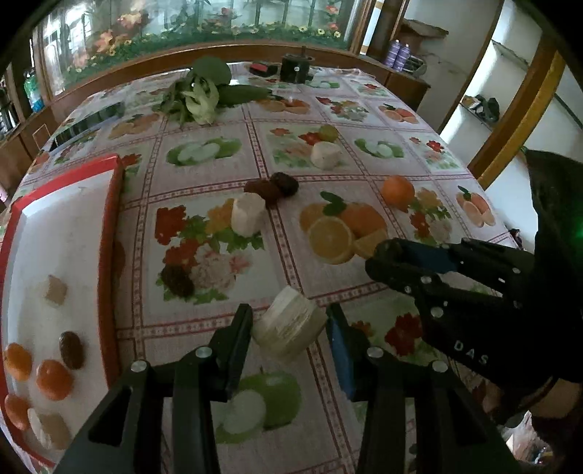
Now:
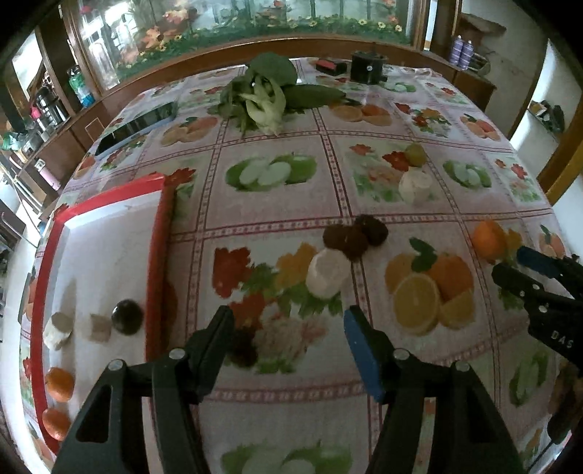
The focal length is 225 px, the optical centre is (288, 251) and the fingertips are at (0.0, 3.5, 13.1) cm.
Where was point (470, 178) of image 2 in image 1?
[382, 151]
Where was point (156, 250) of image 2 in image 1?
[108, 216]
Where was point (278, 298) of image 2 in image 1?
[209, 240]
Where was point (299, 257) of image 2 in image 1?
[226, 209]
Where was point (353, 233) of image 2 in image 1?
[268, 186]
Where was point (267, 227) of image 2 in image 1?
[199, 189]
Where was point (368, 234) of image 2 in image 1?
[281, 186]
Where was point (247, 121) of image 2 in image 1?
[186, 114]
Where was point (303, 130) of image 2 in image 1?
[231, 120]
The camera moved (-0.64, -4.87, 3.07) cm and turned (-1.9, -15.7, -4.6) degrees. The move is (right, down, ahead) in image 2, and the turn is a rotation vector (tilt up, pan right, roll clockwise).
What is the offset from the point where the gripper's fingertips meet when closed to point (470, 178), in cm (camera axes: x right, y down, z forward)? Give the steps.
Same point in image 1: (382, 151)
Lens distortion: too large to triangulate
Depth ≈ 19.2 cm
Right of the camera ≈ 22.0 cm
Down from the camera ≈ -8.7 cm
From the fingertips = (right, down, depth) - fingertips = (22.0, -8.7, 19.2) - (0.0, 3.5, 13.1) = (22.0, -12.2, 6.1) cm
Between the fingers? no
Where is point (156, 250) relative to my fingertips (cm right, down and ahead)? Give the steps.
Same point in image 1: (108, 216)
Lens distortion: too large to triangulate
Depth ≈ 13.9 cm
Right of the camera ≈ -9.3 cm
Down from the camera ≈ 0.0 cm
From the fingertips = (right, down, depth) - fingertips = (-9.3, 0.0, 13.9) - (0.0, 3.5, 13.1) = (-9.3, -3.5, 0.8) cm
Between the fingers? no
